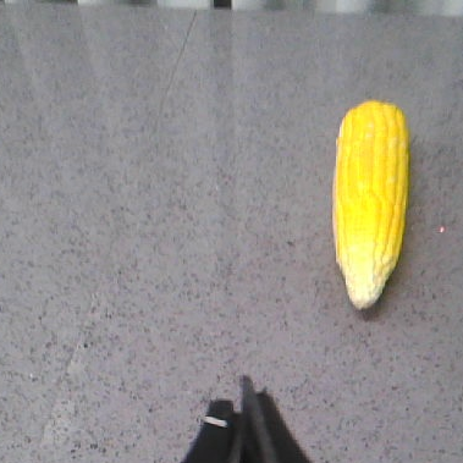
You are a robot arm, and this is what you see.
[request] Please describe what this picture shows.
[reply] A yellow corn cob without its husk lies on a grey, dark-speckled surface, with the dark tip of a gripper visible at the bottom edge.
[request] Please report the distance between the fingertips and the whole cob at [371, 199]. In inches, please.
[reply] 11.5 inches
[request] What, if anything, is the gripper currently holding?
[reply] Nothing
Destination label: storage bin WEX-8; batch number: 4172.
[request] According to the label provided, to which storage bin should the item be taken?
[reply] Storage bin WEX-8
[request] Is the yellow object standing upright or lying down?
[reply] The yellow object is lying down.
